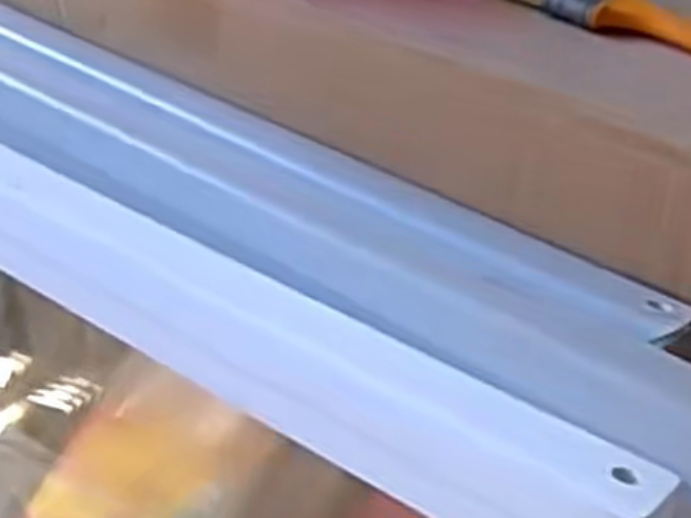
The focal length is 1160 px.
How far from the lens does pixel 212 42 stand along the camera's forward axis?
580 millimetres

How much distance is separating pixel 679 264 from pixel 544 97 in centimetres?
8.5

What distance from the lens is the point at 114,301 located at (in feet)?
1.62

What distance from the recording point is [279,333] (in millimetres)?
475

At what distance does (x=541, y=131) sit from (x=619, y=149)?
1.26 inches

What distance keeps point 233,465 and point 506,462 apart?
205.3 cm

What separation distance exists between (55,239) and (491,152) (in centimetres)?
19.7

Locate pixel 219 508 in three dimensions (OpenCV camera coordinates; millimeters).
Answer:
(-253, 499, 2382)

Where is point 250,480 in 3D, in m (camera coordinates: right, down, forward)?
(-0.193, 0.447, 2.398)

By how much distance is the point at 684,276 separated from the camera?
46.2 centimetres

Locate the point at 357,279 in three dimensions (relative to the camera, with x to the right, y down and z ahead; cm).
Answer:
(0.5, 0.8, 47.6)

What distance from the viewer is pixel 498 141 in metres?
0.48

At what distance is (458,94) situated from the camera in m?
0.48

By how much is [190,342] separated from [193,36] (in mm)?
183

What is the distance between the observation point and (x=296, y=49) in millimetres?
540

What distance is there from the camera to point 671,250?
0.46 meters

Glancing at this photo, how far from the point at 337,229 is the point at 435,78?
77mm

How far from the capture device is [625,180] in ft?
1.49
